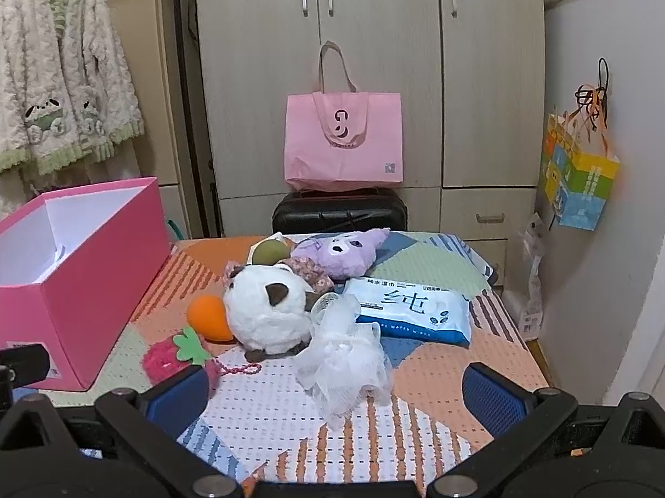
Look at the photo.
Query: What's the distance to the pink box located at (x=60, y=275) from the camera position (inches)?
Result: approx. 10.7 inches
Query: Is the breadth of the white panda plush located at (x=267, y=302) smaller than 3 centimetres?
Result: no
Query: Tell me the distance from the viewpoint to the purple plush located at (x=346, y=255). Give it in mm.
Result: approx. 428 millimetres
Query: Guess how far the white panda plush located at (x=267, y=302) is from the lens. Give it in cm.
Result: approx. 31.8 centimetres
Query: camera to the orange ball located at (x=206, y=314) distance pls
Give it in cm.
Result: approx. 35.2 centimetres
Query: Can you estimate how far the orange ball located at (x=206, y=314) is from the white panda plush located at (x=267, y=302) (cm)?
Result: approx. 7.1 centimetres
